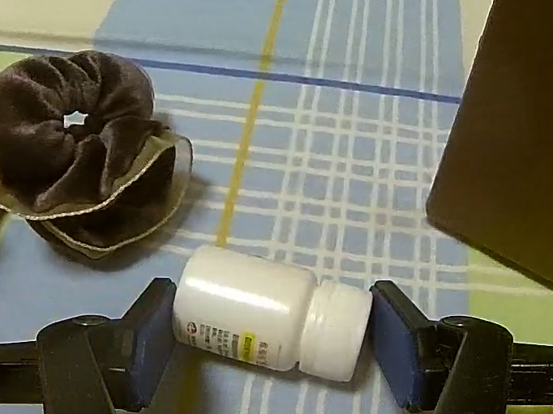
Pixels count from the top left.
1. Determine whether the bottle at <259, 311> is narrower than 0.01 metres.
no
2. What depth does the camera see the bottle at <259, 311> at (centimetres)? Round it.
13 centimetres
